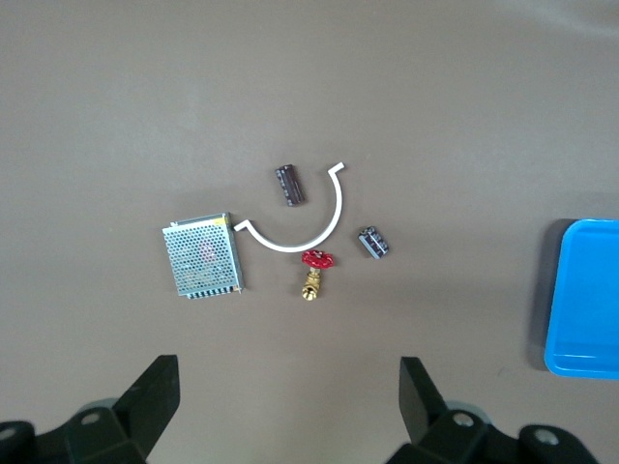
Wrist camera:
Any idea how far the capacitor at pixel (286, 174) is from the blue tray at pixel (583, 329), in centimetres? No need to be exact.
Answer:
Around 57cm.
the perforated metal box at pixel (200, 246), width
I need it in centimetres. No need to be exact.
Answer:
Around 10cm.
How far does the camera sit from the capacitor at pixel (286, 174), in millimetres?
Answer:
Around 581mm.
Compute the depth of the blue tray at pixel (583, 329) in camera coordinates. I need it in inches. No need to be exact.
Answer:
Around 25in.
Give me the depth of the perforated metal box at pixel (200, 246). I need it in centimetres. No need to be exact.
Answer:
Around 58cm.
